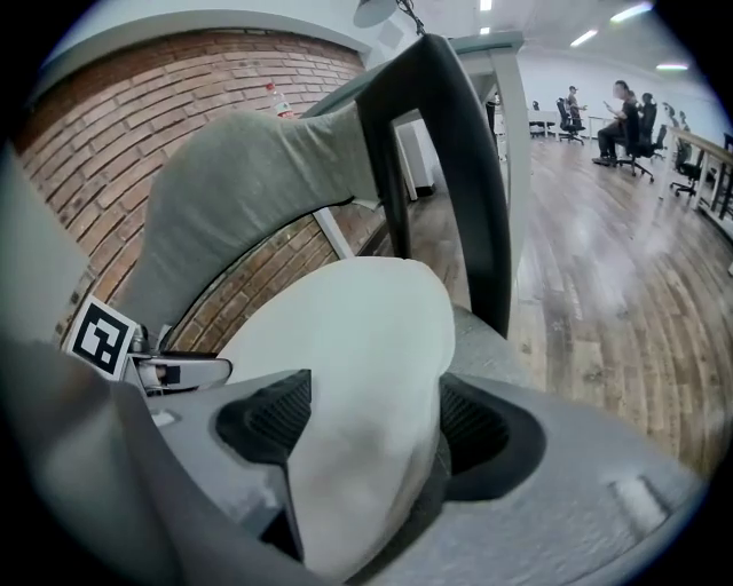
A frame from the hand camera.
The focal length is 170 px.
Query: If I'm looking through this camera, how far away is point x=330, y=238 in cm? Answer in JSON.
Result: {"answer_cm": 77.4}
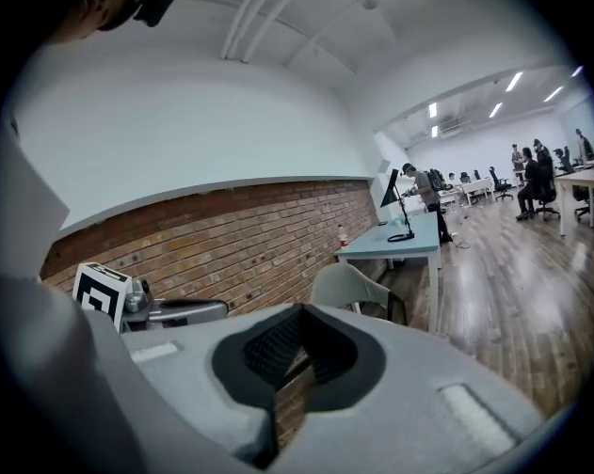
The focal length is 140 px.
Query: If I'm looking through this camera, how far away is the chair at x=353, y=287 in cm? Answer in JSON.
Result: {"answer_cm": 80.3}
